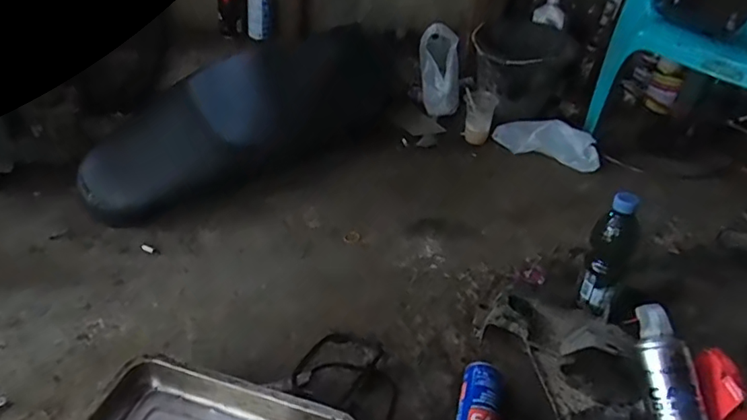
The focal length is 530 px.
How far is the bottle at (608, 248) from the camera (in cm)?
80.6
